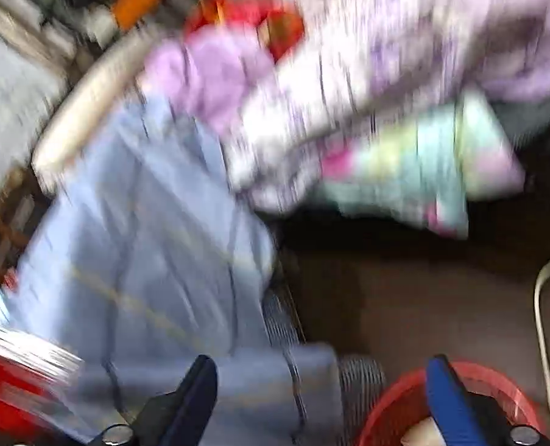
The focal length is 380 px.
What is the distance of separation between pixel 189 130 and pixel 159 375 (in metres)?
0.426

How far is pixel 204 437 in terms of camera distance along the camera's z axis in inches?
9.92

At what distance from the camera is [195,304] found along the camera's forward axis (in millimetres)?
421

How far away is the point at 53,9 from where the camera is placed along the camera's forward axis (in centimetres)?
152.4

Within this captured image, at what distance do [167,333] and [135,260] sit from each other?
0.086m

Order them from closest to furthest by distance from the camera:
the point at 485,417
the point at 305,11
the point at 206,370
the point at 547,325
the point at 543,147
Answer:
the point at 485,417 < the point at 206,370 < the point at 543,147 < the point at 547,325 < the point at 305,11

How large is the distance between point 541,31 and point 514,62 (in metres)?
0.051

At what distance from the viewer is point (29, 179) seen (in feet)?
5.545

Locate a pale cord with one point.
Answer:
[542, 339]

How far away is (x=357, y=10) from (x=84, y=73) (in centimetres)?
309.6

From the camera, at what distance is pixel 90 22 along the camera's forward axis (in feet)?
6.276

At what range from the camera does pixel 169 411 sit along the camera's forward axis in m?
0.090

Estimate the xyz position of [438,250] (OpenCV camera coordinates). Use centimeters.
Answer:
(29.0, 4.6, 62.3)

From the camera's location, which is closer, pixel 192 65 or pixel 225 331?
pixel 225 331

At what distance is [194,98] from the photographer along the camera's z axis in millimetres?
616

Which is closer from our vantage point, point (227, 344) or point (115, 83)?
point (227, 344)

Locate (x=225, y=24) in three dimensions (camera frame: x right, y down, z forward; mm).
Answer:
(-146, -532, 898)

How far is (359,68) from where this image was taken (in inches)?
13.60
